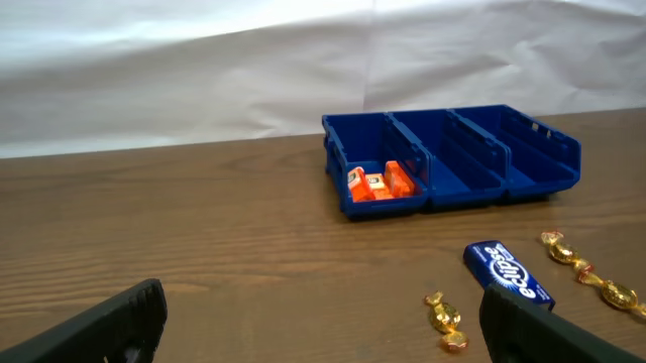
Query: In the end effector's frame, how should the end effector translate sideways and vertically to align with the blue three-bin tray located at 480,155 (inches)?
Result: Aligning the claw with the blue three-bin tray located at 480,155 in the gripper's frame takes 7.6 in to the right and 3.3 in down.
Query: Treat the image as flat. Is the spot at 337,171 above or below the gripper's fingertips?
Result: In the image, the spot at 337,171 is above the gripper's fingertips.
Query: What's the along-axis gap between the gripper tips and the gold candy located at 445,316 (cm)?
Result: Approx. 13.1 cm.
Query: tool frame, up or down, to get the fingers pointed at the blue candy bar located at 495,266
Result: In the gripper's frame, the vertical direction toward the blue candy bar located at 495,266 is down.
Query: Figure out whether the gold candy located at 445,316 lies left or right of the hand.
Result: Hmm, right.
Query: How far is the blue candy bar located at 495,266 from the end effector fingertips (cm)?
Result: The fingertips are 26.4 cm from the blue candy bar located at 495,266.
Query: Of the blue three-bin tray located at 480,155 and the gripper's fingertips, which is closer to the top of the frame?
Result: The blue three-bin tray located at 480,155 is closer to the top edge than the gripper's fingertips.
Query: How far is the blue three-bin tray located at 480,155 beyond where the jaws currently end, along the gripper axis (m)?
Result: Estimated 0.338 m.
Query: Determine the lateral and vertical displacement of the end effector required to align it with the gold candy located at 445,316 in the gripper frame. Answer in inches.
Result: The in-plane displacement from the gripper axis to the gold candy located at 445,316 amounts to 4.0 in to the right and 5.8 in down.
